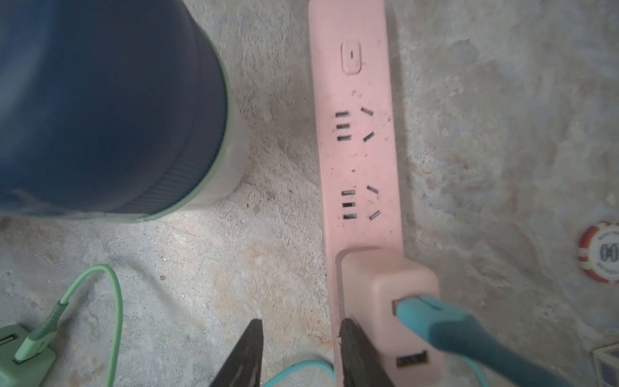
Point <410, 145> or point <229, 96>: which one is nearer the camera? Use a full sentence.
=> The nearer to the camera, of point <410, 145> and point <229, 96>, is point <229, 96>.
So how far is point <405, 247> from point <75, 336>? Use a full sentence.
=> A straight line from point <405, 247> to point <75, 336> would be 0.248 metres long.
distance from camera to point <276, 125>? Use a full sentence.
=> Looking through the camera, point <276, 125> is about 0.158 metres away.
For this image, determine the depth of point <256, 207>. Use a full sentence.
=> In this image, the depth of point <256, 207> is roughly 0.157 metres.
For this image, determine the depth of point <75, 336>. Use a full sentence.
=> Point <75, 336> is at a depth of 0.158 metres.
Can you measure point <491, 236> to point <410, 145>? Use a full sentence.
=> Measured in 3D, the distance from point <491, 236> to point <410, 145> is 0.084 metres.
